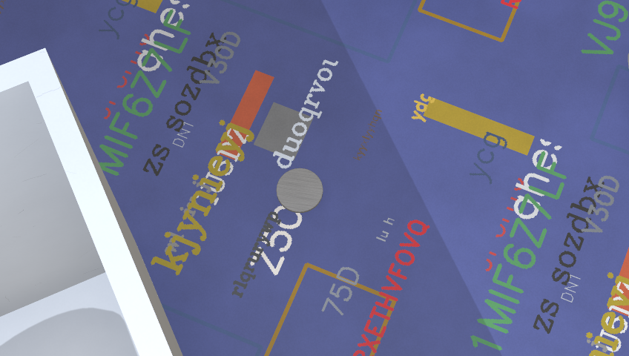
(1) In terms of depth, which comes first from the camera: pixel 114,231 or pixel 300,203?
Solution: It looks like pixel 114,231 is nearer.
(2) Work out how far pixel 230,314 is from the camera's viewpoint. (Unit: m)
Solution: I'd estimate 0.612 m.
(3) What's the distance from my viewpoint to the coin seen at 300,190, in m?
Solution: Close to 0.632 m.
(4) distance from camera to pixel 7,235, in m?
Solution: Pixel 7,235 sits about 0.523 m away.
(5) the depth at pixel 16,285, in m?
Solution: It's 0.581 m away.
